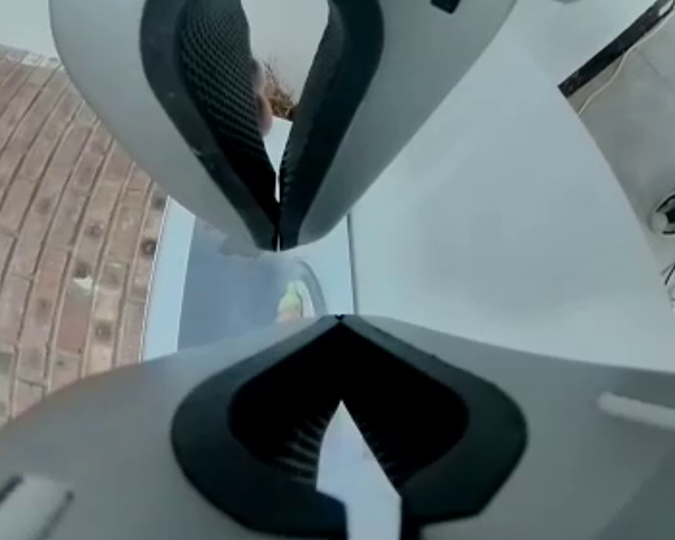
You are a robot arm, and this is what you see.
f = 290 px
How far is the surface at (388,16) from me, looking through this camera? 4.8 centimetres
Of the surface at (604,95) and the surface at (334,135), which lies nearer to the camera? The surface at (334,135)
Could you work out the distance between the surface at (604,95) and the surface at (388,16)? 101.0 centimetres
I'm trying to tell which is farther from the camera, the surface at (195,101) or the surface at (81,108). The surface at (81,108)
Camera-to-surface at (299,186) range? 9.1 centimetres
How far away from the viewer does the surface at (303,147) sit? 7.9 centimetres
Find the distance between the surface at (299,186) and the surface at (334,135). 2.2 centimetres
